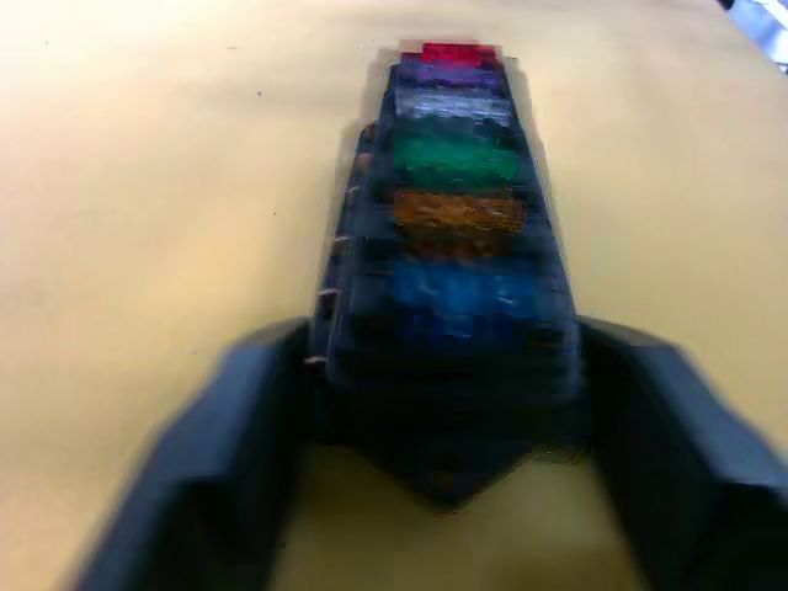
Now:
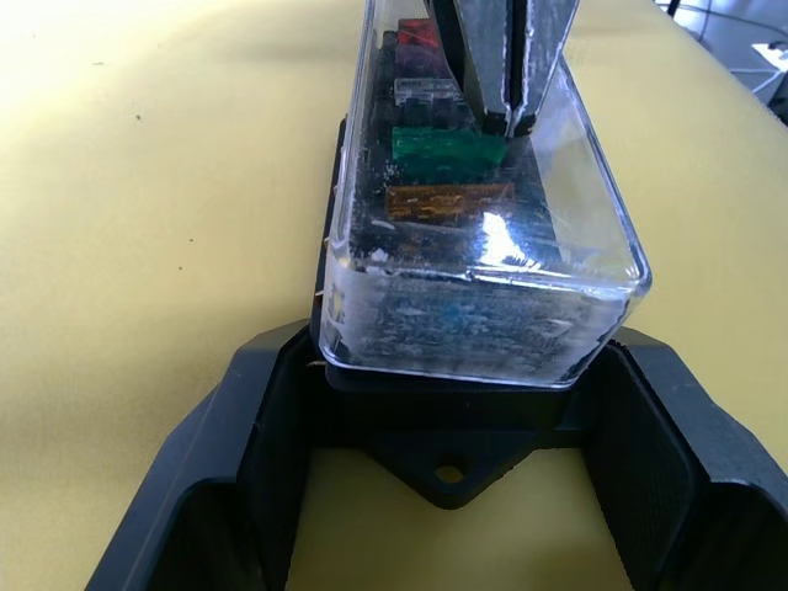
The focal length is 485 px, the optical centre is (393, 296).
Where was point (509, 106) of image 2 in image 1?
moved
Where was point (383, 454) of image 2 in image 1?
on the gripper
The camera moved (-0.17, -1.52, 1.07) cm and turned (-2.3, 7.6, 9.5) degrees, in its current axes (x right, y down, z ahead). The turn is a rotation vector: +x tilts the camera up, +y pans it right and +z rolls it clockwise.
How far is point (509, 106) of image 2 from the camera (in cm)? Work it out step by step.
Match in image 1: it moved, so can't triangulate
Depth: about 7.4 cm
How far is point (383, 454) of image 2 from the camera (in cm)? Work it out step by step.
Match in image 1: it moves with the camera, so can't triangulate
Depth: about 7.8 cm
